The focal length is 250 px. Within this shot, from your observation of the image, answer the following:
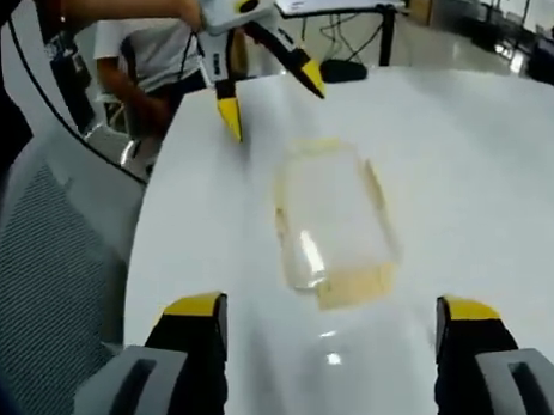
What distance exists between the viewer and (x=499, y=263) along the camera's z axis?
181 millimetres

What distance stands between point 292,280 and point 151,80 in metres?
1.019

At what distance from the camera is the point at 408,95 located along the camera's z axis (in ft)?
1.251

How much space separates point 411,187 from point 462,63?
10.801 feet

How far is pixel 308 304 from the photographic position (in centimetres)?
20.6

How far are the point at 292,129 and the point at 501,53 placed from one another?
193.82 inches

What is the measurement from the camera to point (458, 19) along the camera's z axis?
8.892ft

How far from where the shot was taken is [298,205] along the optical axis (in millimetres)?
269

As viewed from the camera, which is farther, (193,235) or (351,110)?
(351,110)

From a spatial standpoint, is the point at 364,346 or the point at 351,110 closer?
the point at 364,346

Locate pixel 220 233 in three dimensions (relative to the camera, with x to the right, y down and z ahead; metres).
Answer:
(-0.060, 0.028, 0.264)

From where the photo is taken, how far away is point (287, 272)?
0.743 ft

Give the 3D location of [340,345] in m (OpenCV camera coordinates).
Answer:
(0.046, 0.113, 0.180)

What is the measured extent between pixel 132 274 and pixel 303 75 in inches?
11.63

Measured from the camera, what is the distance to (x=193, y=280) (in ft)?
0.775

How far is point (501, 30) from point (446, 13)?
1.124 meters

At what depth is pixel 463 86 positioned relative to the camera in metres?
0.393

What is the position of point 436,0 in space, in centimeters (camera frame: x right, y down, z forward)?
(257.0, -362.6, 263.3)

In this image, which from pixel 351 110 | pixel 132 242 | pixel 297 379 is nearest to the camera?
pixel 297 379

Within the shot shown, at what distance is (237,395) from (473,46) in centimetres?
489.5

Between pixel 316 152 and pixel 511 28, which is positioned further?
pixel 511 28

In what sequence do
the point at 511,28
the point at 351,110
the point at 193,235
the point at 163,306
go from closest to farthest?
1. the point at 163,306
2. the point at 193,235
3. the point at 351,110
4. the point at 511,28

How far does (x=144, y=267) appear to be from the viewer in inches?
9.95
